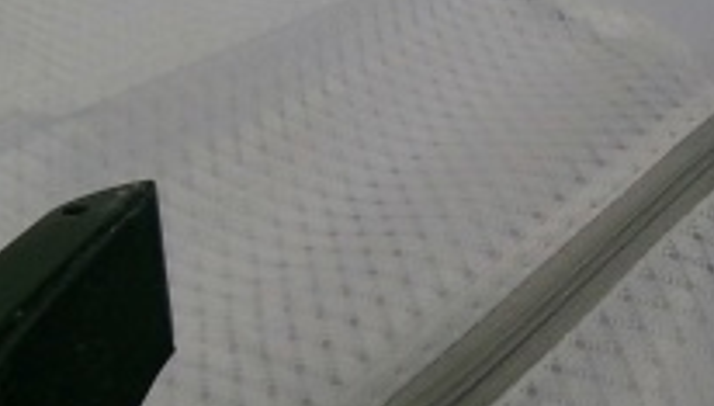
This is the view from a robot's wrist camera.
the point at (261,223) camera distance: 18.2 cm
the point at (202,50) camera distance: 21.2 cm
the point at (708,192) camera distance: 18.5 cm
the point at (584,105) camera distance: 21.0 cm
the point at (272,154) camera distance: 19.4 cm
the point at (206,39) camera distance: 21.5 cm
